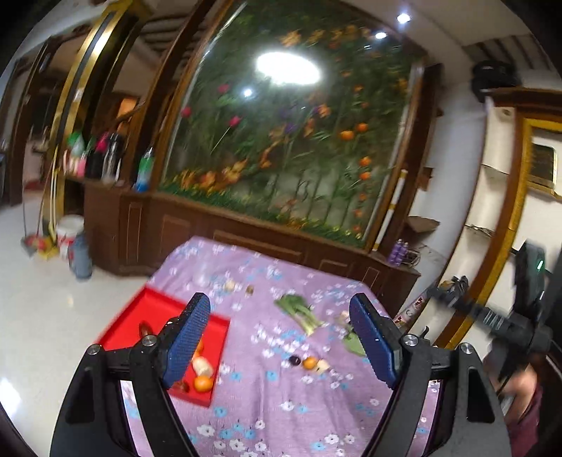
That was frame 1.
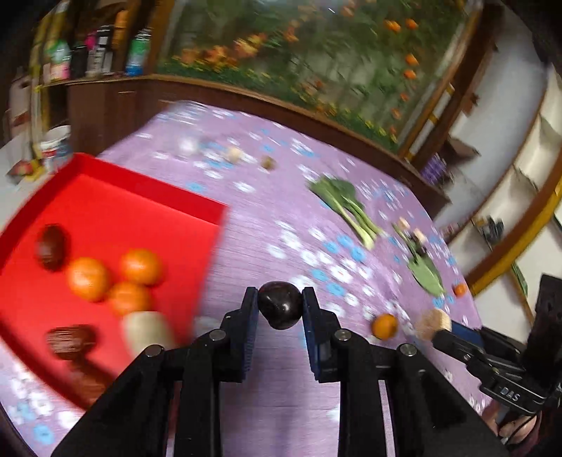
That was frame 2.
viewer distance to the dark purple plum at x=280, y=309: 4 inches
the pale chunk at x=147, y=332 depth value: 5 inches
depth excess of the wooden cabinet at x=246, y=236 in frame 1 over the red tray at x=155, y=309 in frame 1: 45 inches
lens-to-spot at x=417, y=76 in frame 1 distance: 51 inches
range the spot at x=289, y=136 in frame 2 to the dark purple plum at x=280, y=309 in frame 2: 22 inches
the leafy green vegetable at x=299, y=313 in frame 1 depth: 26 inches
